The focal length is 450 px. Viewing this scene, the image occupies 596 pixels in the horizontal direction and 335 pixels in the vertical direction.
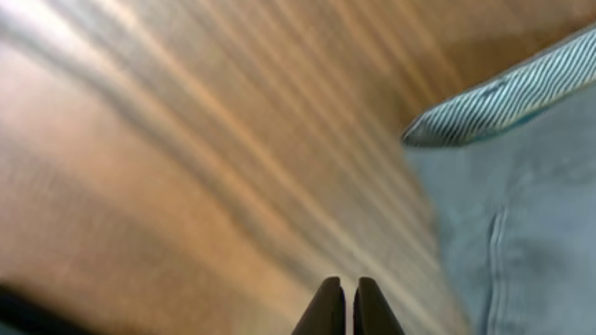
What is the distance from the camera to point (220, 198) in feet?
0.666

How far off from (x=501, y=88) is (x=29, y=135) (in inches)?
7.45

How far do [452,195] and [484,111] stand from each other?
43 millimetres

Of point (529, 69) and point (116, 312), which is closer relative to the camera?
point (529, 69)

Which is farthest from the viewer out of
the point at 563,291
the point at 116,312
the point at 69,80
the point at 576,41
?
the point at 116,312

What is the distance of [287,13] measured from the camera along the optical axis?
0.156 m

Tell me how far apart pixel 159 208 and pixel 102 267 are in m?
0.051

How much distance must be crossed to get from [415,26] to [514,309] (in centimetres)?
15.9

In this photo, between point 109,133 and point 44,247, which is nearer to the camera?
point 109,133

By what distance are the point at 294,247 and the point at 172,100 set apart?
0.088 metres

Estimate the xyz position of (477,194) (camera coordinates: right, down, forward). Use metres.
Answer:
(0.079, 0.012, 0.189)

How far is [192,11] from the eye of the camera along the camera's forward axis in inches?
6.25

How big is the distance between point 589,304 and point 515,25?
0.156m

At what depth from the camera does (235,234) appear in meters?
0.214

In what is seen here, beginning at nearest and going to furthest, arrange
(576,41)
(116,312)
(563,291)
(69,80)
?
1. (576,41)
2. (69,80)
3. (563,291)
4. (116,312)

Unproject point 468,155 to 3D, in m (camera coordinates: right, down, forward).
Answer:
(0.072, -0.005, 0.180)

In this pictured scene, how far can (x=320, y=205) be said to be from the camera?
0.660 feet

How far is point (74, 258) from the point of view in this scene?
0.231 m

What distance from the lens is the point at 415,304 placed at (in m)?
0.232

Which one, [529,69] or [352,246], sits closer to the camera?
[529,69]

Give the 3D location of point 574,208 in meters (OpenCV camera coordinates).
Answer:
(0.123, 0.018, 0.185)

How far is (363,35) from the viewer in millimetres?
157

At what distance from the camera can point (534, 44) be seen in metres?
0.152
